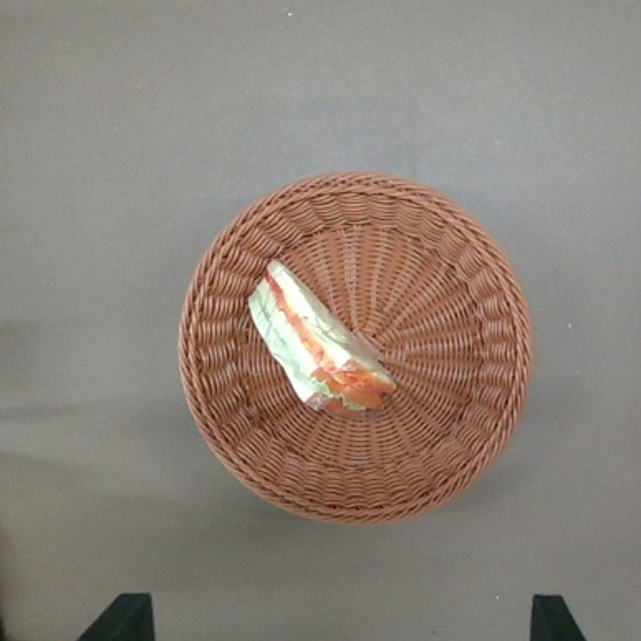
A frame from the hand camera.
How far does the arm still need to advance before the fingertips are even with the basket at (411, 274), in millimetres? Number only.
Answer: 421
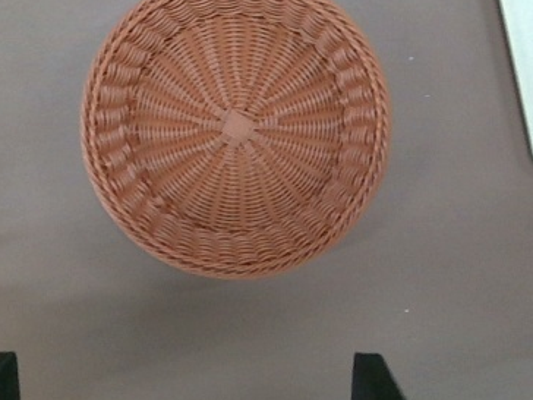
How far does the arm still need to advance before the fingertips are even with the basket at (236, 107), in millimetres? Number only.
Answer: 428
